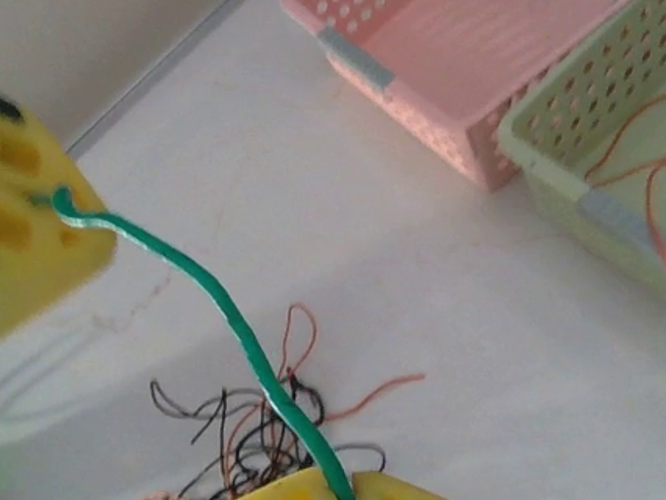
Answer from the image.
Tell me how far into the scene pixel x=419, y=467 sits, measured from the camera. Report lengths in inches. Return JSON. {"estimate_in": 13.3}
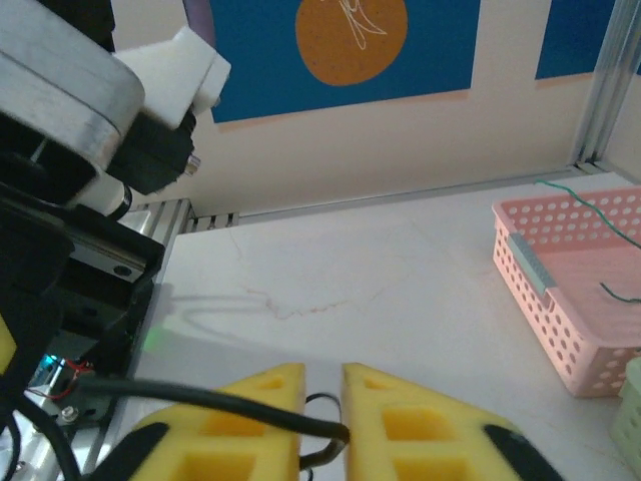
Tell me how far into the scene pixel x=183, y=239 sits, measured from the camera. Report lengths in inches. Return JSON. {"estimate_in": 23.4}
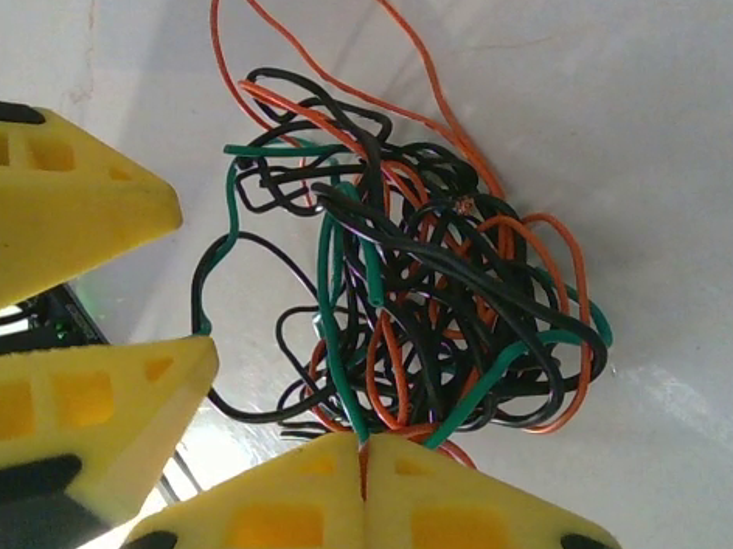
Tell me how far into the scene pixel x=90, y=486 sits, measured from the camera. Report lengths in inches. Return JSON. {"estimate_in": 3.9}
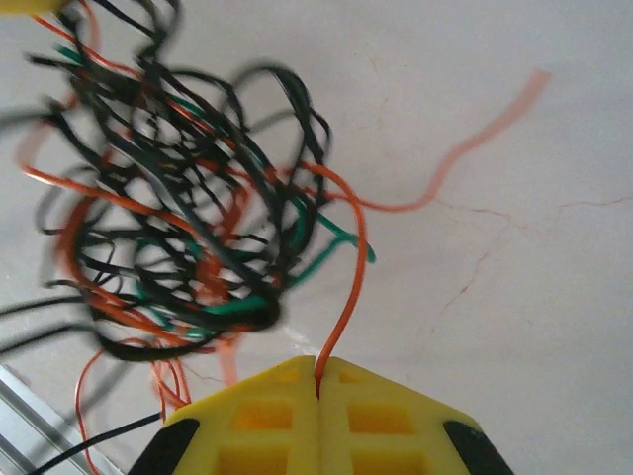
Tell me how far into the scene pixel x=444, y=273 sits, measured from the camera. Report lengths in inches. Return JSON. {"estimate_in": 6.6}
